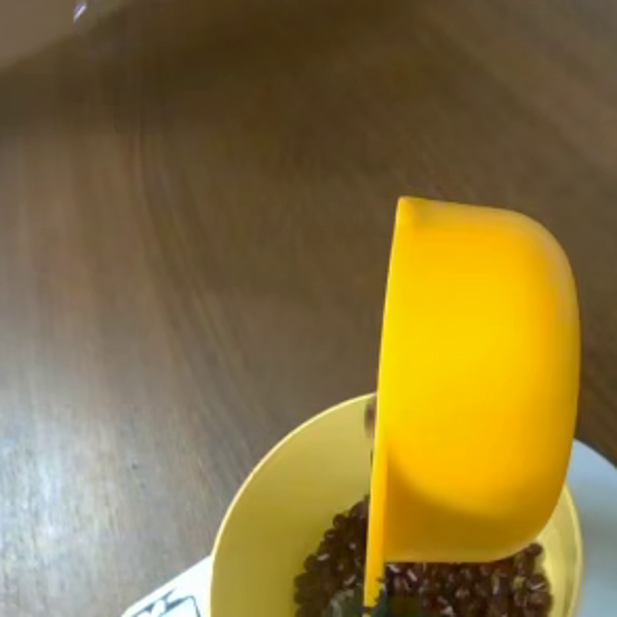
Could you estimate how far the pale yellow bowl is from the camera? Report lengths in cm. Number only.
25.4
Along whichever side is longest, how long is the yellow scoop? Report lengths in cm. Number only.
5.5
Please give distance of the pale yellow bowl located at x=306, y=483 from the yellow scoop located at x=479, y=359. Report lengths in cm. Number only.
17.1
